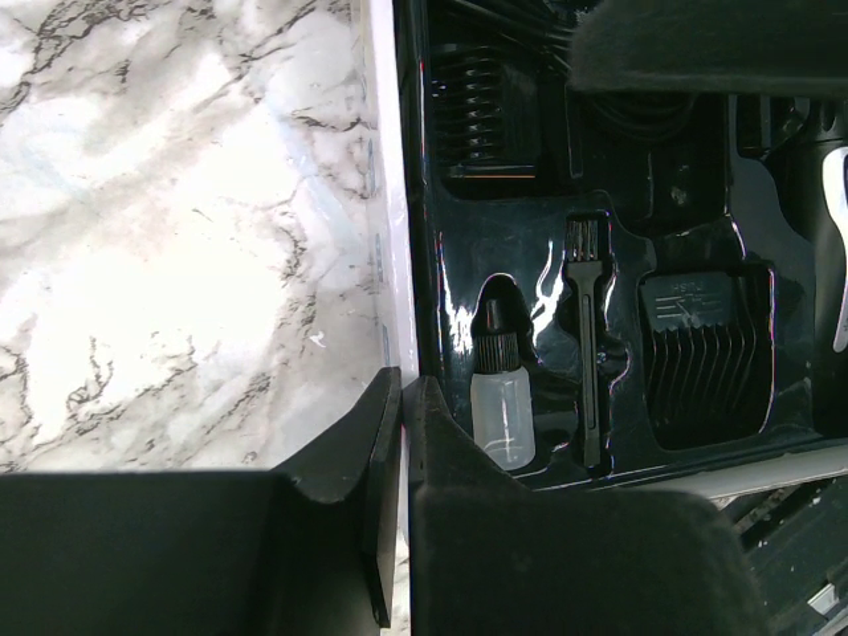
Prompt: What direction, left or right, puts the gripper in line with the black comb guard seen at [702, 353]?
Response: Right.

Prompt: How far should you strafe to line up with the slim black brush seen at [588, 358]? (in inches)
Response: 2.3 inches to the right.

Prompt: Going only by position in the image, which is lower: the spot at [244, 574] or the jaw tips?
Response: The spot at [244, 574].

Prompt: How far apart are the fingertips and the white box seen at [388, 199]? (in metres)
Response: 0.055 metres.

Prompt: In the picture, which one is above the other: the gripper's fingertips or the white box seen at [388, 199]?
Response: The white box seen at [388, 199].

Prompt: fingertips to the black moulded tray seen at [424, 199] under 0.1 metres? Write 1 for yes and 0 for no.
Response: 1

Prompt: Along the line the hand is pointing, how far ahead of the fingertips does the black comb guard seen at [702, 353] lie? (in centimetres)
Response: 2.6 centimetres.

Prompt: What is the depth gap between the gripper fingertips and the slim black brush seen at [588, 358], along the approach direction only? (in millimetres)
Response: 19 millimetres.

